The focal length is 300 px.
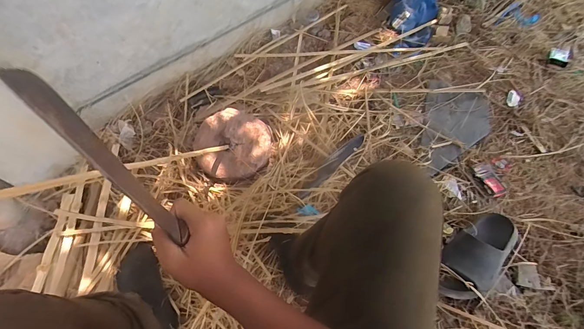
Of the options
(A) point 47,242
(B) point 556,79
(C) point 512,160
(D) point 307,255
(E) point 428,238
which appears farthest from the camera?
(B) point 556,79

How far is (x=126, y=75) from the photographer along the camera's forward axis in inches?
35.43

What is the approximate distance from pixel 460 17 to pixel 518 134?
0.524 m

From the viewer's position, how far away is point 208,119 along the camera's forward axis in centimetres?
86.4

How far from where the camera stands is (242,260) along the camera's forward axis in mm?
758

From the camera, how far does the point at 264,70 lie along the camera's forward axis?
1.084 metres

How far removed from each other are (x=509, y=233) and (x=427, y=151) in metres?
0.298

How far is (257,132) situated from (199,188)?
225 mm

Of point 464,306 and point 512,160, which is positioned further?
point 512,160

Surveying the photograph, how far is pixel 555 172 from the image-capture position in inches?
33.70

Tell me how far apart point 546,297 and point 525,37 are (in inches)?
36.91

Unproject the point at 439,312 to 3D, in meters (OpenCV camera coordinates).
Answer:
(0.350, 0.351, 0.720)

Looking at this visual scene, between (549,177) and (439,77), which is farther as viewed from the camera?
(439,77)

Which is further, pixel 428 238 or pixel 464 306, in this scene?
pixel 464 306

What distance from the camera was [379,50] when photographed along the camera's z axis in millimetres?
1129

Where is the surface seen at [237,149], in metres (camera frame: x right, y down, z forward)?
(-0.151, -0.041, 0.848)

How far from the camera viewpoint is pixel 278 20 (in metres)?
1.140

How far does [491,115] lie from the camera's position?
975mm

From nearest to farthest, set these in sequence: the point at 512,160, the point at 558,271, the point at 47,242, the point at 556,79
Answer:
1. the point at 558,271
2. the point at 47,242
3. the point at 512,160
4. the point at 556,79

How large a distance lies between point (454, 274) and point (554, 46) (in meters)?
0.982

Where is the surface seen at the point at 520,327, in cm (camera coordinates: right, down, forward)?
(51.0, 36.4, 67.8)

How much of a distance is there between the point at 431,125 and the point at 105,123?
102.1cm

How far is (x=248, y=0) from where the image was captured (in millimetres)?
991
